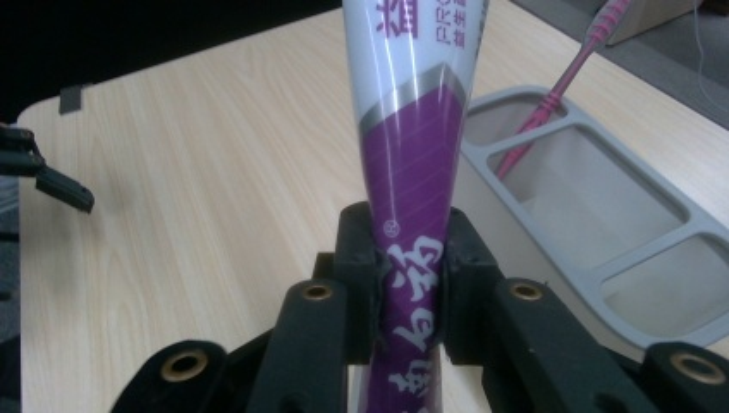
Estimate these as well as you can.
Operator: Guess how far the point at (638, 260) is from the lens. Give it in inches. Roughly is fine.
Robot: 6 inches or so.
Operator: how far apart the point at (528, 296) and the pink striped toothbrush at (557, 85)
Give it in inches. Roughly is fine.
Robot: About 7 inches, straight-line.
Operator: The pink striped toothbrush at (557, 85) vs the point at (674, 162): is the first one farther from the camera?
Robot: No.
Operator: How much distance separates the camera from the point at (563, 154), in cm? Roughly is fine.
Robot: It's 22 centimetres away.
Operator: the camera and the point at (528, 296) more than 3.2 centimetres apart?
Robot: Yes.
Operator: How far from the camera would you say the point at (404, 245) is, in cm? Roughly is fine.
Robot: The point at (404, 245) sits about 8 centimetres away.
